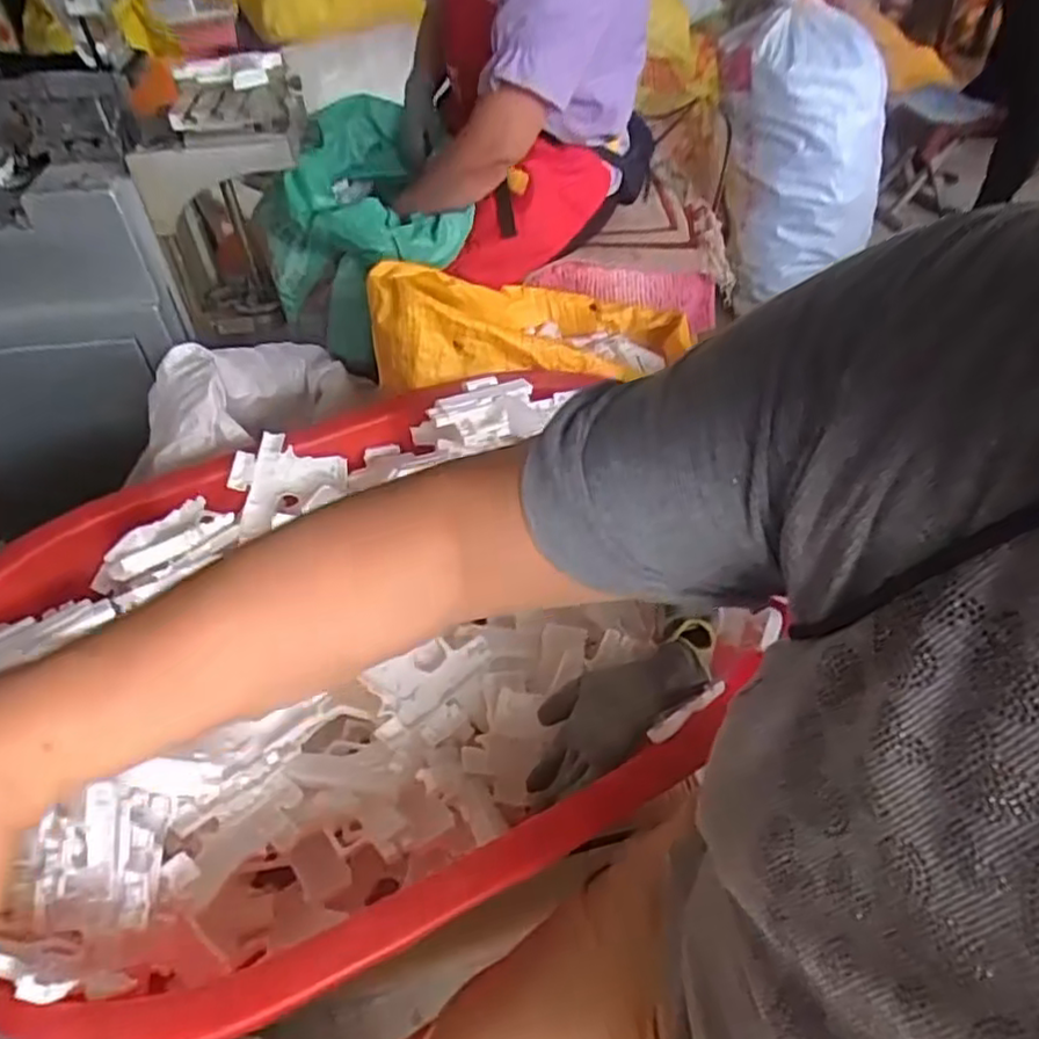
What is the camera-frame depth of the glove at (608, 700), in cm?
70.9
